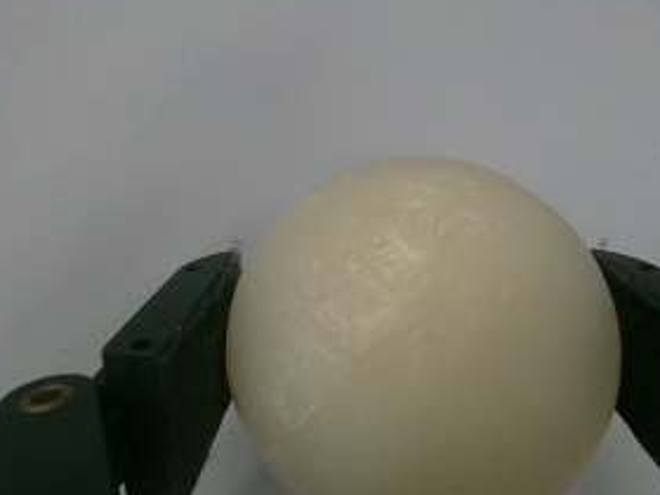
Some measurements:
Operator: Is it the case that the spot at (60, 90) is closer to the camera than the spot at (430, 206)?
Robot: nope
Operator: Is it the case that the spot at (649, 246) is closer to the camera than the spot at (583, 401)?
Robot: nope
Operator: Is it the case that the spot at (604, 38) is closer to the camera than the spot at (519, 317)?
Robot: nope
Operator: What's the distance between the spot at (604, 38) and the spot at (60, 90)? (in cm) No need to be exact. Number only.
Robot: 18
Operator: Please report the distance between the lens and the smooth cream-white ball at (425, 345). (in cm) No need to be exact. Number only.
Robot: 7
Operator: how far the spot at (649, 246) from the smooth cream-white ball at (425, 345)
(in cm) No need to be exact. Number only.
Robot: 10
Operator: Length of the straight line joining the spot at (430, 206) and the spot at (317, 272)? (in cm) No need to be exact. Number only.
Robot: 2
